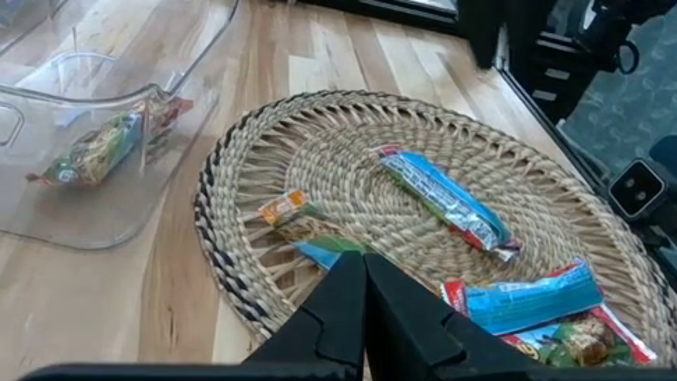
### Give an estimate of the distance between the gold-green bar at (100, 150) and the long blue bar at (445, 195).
24.5 cm

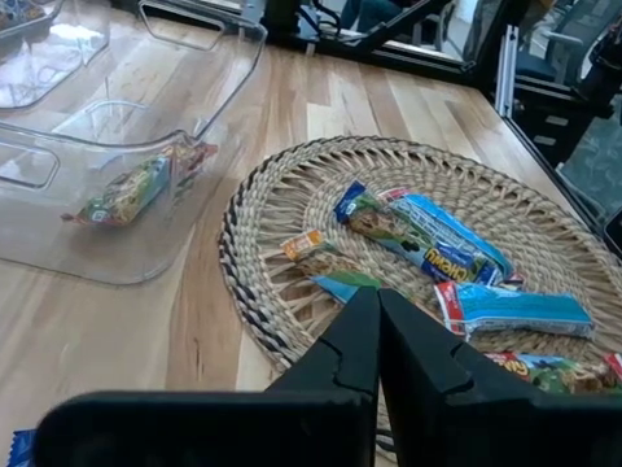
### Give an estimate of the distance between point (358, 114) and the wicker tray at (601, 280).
34.2 cm

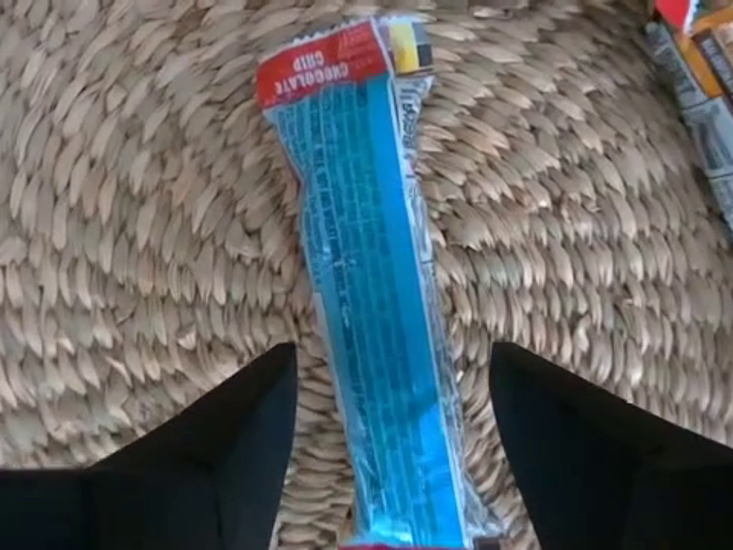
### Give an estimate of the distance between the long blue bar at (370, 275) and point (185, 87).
7.2 cm

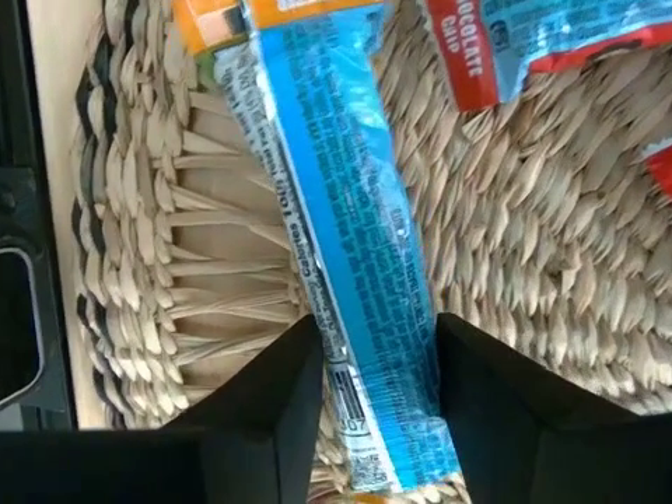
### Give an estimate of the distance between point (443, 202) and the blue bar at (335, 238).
3.4 cm

